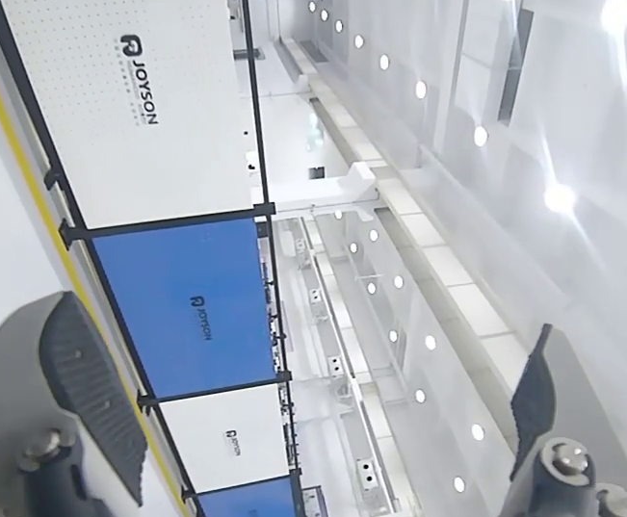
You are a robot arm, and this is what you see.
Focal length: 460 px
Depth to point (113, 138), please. approx. 2.44m
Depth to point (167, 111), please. approx. 2.42m
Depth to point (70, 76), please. approx. 2.25m
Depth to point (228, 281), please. approx. 3.05m
